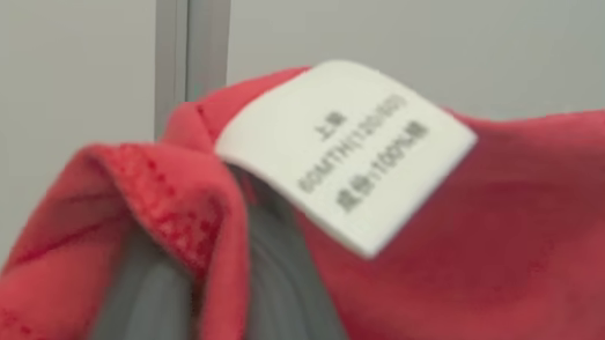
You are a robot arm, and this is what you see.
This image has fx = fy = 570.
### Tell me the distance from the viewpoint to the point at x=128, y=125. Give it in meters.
0.457

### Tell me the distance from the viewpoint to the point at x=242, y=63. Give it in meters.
0.491

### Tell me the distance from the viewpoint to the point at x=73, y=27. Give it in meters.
0.403

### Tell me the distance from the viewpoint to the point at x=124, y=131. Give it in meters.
0.456

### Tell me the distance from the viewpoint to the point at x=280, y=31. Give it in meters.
0.499

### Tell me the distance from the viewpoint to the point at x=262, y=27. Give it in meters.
0.488

